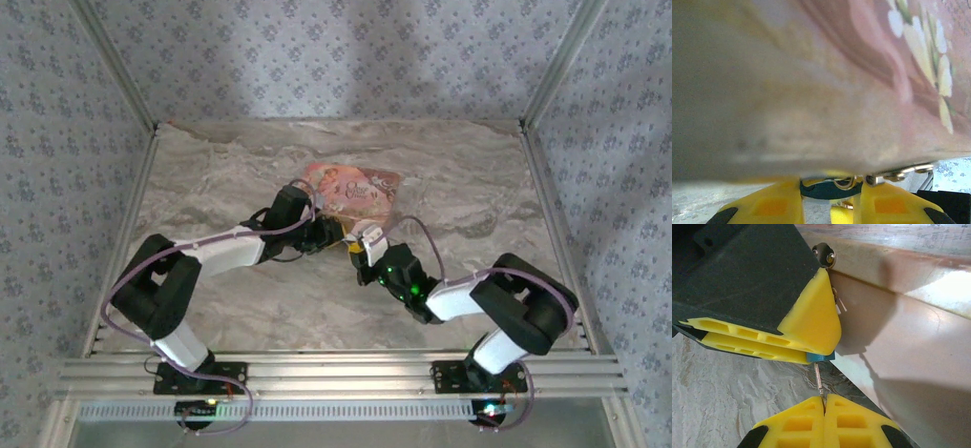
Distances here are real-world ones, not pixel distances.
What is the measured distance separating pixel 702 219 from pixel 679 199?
0.022m

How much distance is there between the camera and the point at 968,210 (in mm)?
132

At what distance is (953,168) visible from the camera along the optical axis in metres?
0.592

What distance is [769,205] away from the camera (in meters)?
0.070

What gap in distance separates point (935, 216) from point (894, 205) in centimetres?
1.4

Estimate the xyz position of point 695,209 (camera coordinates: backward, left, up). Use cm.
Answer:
(-12.8, 8.1, -6.3)

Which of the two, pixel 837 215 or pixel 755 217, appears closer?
pixel 755 217

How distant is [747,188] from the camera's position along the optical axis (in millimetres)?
154

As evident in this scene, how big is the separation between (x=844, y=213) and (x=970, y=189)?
25.54 inches

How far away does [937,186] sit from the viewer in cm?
63.1

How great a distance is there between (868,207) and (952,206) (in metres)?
0.112

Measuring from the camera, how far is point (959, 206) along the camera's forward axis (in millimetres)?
134

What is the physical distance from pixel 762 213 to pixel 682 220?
0.315 feet

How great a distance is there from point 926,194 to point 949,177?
1.823 ft

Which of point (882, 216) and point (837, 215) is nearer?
point (882, 216)

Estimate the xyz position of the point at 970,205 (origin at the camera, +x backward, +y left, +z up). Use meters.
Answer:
(-0.136, -0.105, -0.066)

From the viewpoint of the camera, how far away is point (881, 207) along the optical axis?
0.069 m

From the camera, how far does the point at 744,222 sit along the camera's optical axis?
57 mm

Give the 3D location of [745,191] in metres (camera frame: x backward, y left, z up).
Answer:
(-0.153, 0.059, -0.061)

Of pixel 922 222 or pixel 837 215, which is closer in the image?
pixel 922 222

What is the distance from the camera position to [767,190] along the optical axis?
7.5 cm
